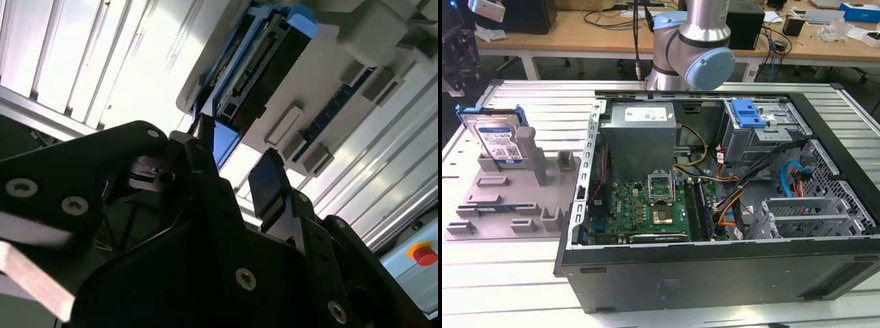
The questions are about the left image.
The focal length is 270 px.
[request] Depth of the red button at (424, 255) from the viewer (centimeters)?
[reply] 39.4 centimeters
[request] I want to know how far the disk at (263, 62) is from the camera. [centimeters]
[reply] 15.4 centimeters
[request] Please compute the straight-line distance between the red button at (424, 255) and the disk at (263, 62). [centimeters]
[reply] 41.5 centimeters
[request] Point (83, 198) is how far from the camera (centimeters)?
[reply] 6.7 centimeters
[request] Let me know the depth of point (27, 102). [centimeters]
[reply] 31.5 centimeters
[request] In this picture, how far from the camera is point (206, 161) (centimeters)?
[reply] 10.7 centimeters
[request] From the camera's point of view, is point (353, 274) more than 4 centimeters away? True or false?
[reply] true
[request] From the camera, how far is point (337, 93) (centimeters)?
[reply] 31.3 centimeters
